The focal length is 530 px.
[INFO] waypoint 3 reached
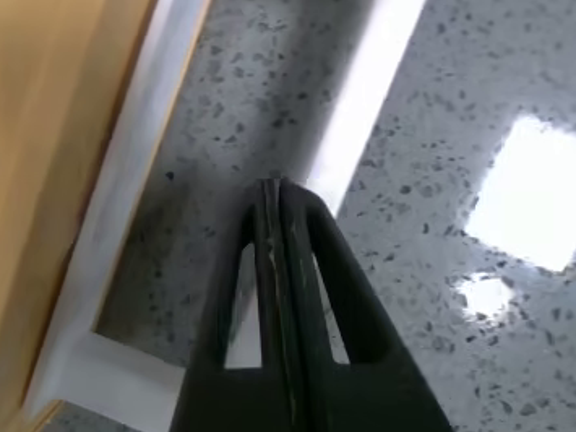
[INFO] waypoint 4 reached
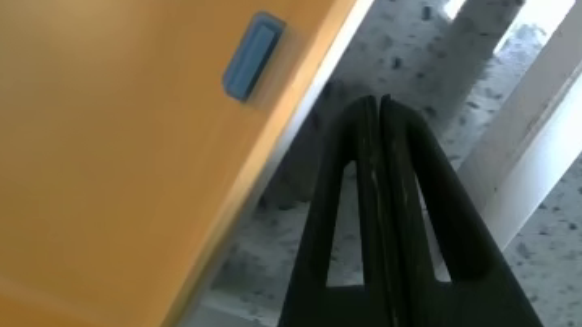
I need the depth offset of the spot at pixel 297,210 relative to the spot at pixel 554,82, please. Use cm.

~4.7cm

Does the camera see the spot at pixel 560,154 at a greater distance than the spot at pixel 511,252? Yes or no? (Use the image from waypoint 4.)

No

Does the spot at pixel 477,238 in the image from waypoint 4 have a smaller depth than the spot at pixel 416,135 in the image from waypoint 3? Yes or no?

Yes

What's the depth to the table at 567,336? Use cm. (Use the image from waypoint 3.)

~17.7cm

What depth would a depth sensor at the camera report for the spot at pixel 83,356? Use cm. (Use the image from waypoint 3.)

~13.4cm

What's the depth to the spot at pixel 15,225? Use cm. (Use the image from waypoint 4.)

~14.0cm

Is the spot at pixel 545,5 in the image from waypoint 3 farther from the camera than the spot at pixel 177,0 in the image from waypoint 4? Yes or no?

Yes

